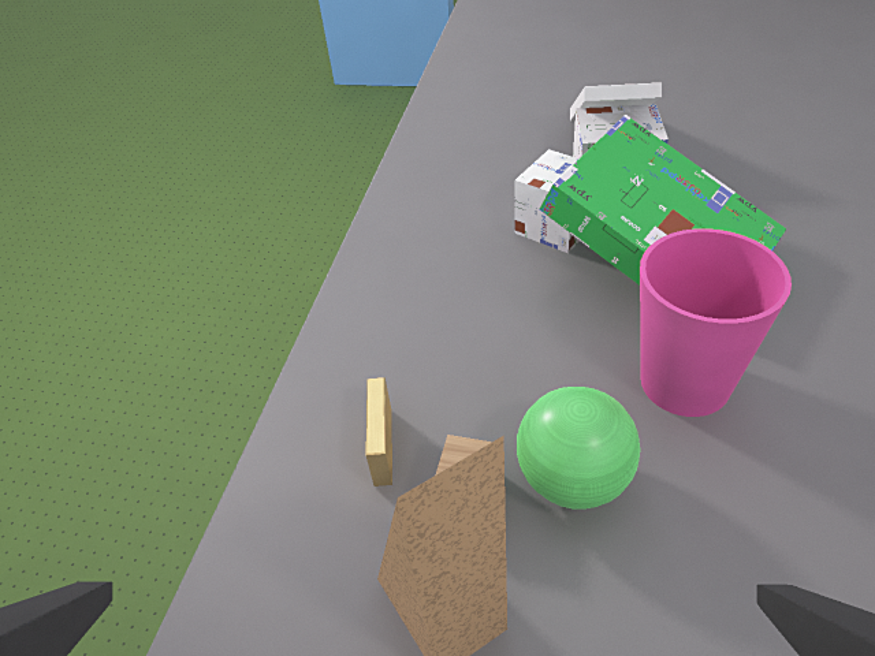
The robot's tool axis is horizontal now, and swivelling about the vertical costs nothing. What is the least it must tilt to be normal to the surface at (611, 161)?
around 68°
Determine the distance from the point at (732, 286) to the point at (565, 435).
around 15.4 centimeters
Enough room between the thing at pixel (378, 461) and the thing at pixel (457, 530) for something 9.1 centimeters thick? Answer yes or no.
no
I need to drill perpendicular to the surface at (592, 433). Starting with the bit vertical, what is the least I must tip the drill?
around 24°
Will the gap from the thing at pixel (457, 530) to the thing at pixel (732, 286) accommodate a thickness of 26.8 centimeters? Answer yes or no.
no
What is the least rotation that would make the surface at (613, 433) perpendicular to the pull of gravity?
around 36°
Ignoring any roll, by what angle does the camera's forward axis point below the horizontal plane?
around 45°
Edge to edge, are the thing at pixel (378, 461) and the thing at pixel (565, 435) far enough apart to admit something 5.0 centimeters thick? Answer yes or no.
yes
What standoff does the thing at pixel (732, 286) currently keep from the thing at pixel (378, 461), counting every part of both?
around 15.8 centimeters
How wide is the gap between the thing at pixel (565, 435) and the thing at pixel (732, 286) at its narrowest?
around 4.0 centimeters
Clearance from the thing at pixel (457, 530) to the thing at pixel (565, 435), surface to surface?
around 5.0 centimeters
